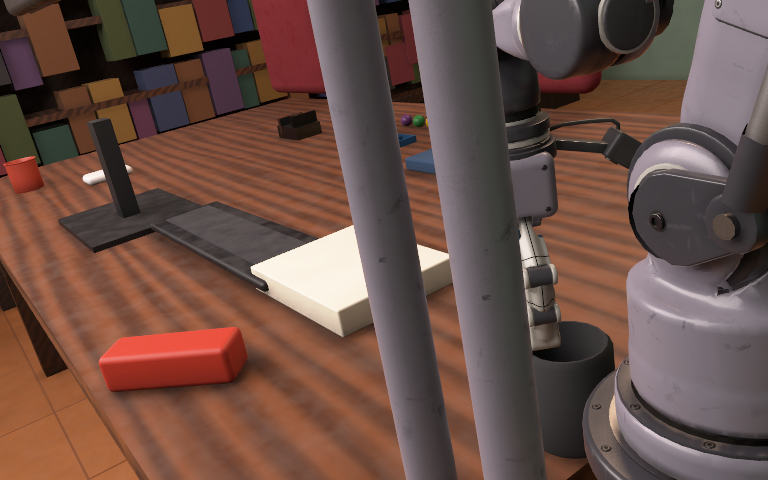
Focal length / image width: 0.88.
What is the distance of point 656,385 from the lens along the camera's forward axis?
0.357 m

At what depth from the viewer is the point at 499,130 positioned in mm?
154

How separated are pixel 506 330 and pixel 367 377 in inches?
24.32

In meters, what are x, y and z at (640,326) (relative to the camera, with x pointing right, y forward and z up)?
(0.136, 0.359, -0.046)

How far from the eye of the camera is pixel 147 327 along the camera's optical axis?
100.9cm

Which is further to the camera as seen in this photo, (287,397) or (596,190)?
(596,190)

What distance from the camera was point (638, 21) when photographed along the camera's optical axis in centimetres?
37.2

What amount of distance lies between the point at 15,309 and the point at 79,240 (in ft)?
7.312

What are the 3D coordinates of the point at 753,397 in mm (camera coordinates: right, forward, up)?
(177, 324, -75)

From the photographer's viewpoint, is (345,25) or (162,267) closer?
(345,25)

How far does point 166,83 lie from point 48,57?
0.574 m

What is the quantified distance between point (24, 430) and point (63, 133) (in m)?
1.631

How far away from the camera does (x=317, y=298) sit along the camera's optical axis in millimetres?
899

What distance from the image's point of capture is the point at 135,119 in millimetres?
3542

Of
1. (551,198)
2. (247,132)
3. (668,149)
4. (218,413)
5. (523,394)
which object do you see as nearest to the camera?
(523,394)

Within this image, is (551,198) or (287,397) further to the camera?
(287,397)

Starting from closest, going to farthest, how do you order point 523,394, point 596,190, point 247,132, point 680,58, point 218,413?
point 523,394 < point 218,413 < point 596,190 < point 247,132 < point 680,58

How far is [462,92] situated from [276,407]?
2.134 feet

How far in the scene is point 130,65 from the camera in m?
3.757

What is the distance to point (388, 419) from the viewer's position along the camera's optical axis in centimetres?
68.9

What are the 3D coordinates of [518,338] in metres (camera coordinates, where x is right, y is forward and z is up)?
(0.034, 0.171, -0.025)

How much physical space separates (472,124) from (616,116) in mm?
1675

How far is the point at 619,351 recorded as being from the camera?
72.8 cm
